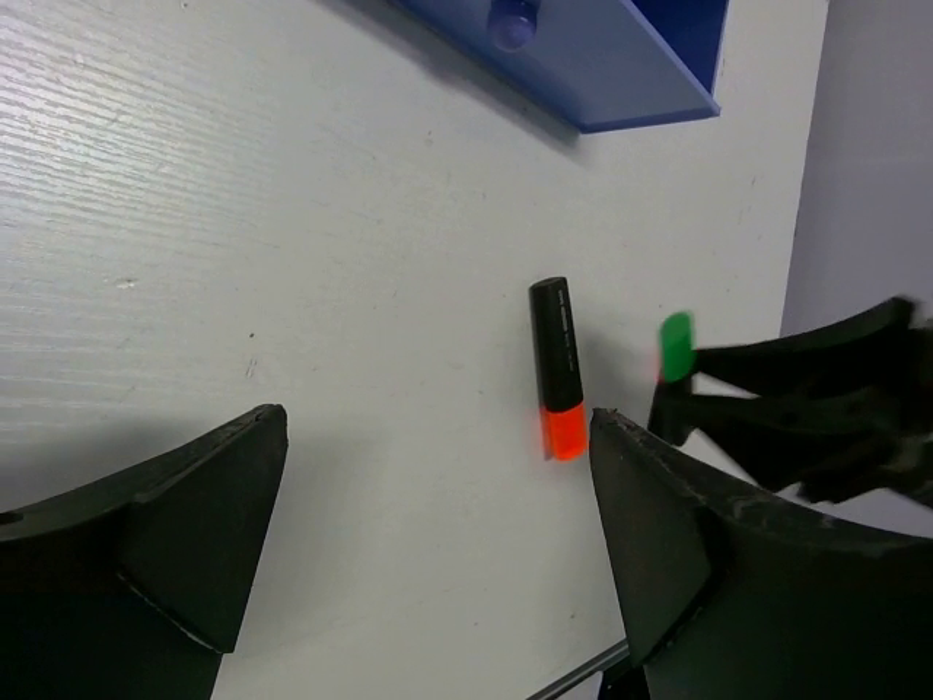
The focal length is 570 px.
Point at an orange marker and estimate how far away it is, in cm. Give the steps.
Position in the image: (556, 341)
Opposite edges: (550, 279), (568, 458)
Apparent size = √((568 - 550)² + (458 - 279)²) = 180 px
Real size ≈ 10.5 cm
Distance from the camera = focal length × real size / apparent size = 570 × 10.5 / 180 = 33.2 cm
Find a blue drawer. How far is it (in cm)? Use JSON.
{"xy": [610, 64], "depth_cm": 24.6}
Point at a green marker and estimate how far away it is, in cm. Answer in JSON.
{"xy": [678, 356], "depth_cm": 32.7}
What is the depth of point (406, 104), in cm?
23.5
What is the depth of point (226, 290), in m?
0.191
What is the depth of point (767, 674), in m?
0.067
